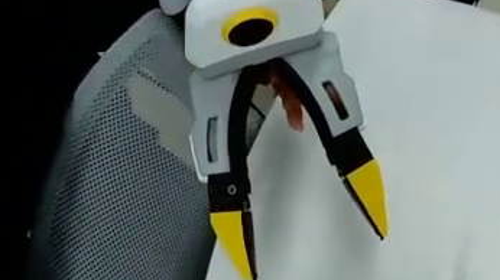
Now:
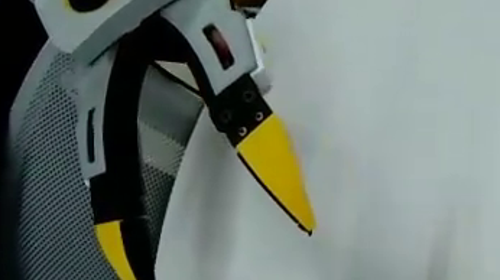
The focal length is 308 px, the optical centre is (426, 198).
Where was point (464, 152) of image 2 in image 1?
[480, 182]
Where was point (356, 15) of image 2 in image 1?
[397, 63]
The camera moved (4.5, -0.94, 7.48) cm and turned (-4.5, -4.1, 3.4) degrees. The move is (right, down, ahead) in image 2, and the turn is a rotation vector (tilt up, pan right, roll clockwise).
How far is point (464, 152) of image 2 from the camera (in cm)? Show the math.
Same point in image 1: (480, 182)
Lens distortion: small
Without the rotation = (480, 182) rotated by (4.5, 4.1, -3.4) degrees = (502, 153)
Shift in x = 502 - 464 = 38 px
Pixels from centre = 502 - 426 = 76 px
Depth = (focal length × move right - pixels from centre × move ahead) / shift = (308 × 4.5 - 76 × 7.48) / 38 = (1386 - 568.48) / 38 = 817.52 / 38 = 21.5 cm
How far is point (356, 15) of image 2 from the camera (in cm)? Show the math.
Same point in image 1: (397, 63)
Lens distortion: too large to triangulate
Estimated depth ≈ 24.7 cm
